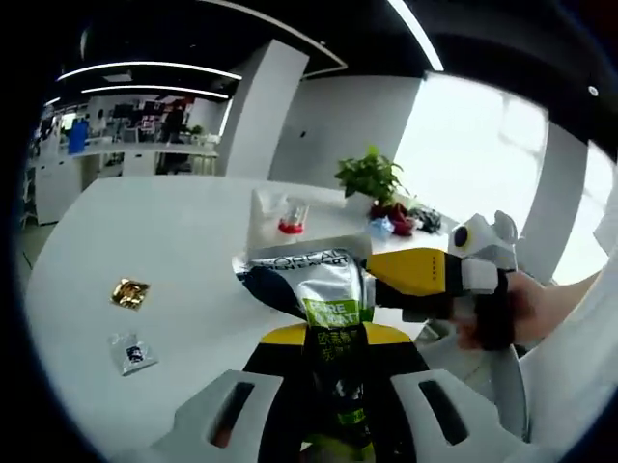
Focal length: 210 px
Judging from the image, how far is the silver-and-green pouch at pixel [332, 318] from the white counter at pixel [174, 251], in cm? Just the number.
40
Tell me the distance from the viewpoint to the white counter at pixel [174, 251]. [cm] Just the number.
34
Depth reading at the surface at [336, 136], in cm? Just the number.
274
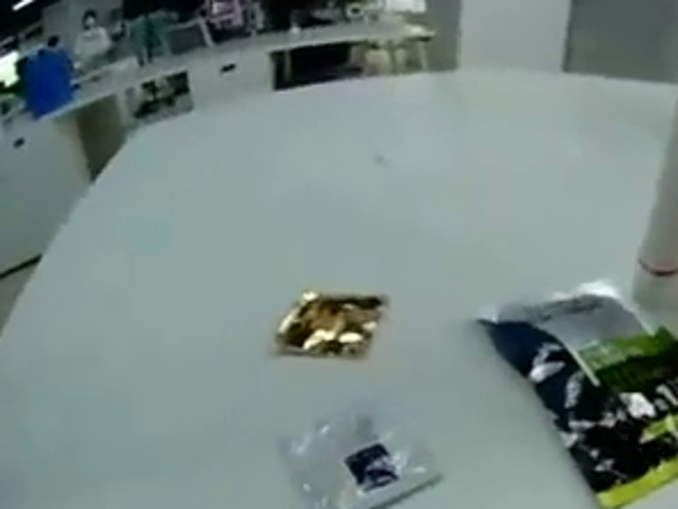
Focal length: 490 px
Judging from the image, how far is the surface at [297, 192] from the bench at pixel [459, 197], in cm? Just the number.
17
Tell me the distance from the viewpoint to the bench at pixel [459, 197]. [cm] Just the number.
46
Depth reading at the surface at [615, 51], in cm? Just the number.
273
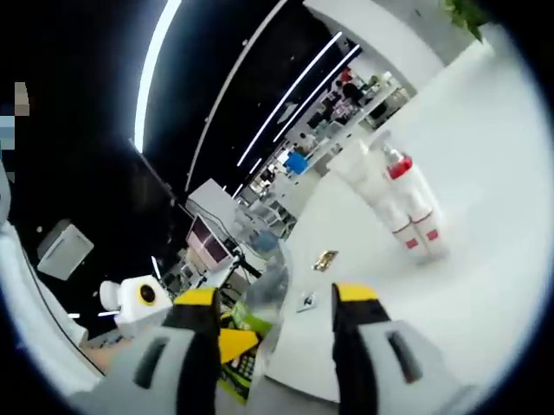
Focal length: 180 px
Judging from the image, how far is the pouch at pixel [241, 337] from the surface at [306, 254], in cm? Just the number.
46
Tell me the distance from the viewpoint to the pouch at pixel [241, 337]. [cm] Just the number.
10
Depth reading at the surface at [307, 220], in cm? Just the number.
80
